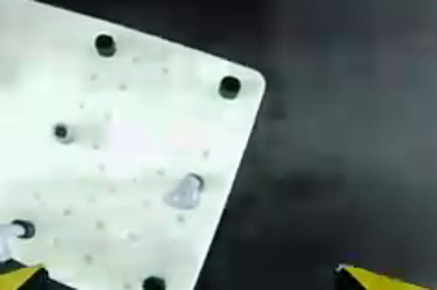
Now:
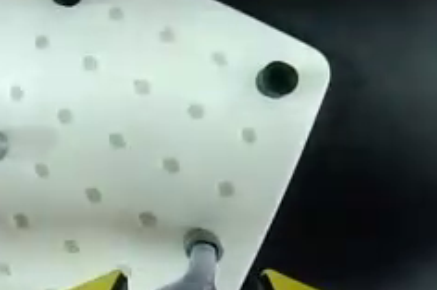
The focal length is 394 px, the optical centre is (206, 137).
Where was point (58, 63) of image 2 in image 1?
[104, 88]
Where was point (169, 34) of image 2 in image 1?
[167, 69]
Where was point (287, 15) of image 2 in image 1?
[237, 53]
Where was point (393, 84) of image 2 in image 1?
[312, 87]
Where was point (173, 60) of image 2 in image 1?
[170, 82]
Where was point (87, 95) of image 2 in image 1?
[122, 104]
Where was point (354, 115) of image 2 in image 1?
[285, 108]
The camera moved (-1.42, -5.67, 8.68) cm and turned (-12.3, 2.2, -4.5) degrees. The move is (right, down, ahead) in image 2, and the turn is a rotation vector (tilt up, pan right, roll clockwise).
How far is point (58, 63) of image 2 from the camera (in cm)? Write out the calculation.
In image 1: (104, 88)
Lens distortion: too large to triangulate
Depth by eye ≈ 12.7 cm
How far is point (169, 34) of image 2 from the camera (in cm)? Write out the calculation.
In image 1: (167, 69)
Lens distortion: small
With the camera's turn undone = (167, 69) rotated by (12.3, -2.2, 4.5) degrees = (158, -27)
Shift in y = -27 − 34 = -61 px
Pixels from centre = -27 − 137 = -164 px
Depth = (focal length × move down − pixels from centre × move ahead) ÷ shift = (394 × (-5.67) − (-164) × 8.68) ÷ (-61) = (-2233.98 − (-1423.52)) ÷ (-61) = -810.46 ÷ (-61) = 13.3 cm
